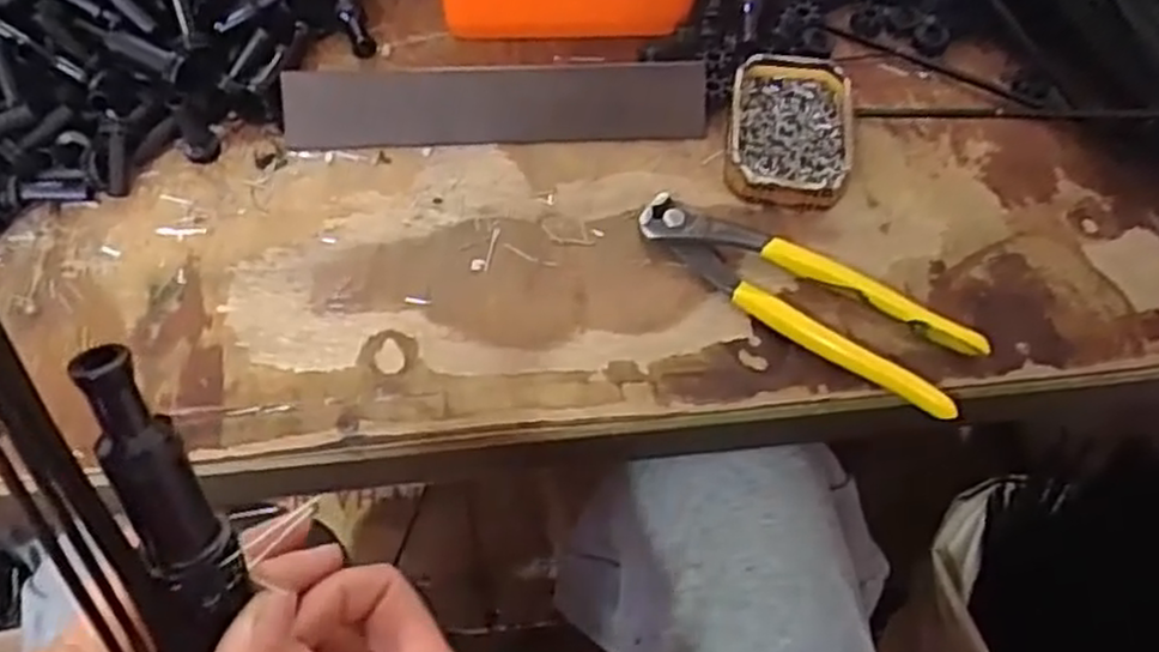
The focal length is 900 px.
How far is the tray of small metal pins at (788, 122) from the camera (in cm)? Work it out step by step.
Opposite edges: (790, 55), (791, 208)
Actual size across the view ≈ 7.9 cm
Size in the image = √((791 − 790)² + (208 − 55)²) = 153 px
Distance from the camera = focal length × actual size ÷ size in the image = 900 × 7.9 ÷ 153 = 46.5 cm
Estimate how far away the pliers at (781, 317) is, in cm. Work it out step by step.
Opposite edges: (661, 191), (982, 355)
Actual size across the view ≈ 16.9 cm
Size in the image = √((982 − 661)² + (355 − 191)²) = 360 px
Distance from the camera = focal length × actual size ÷ size in the image = 900 × 16.9 ÷ 360 = 42.2 cm
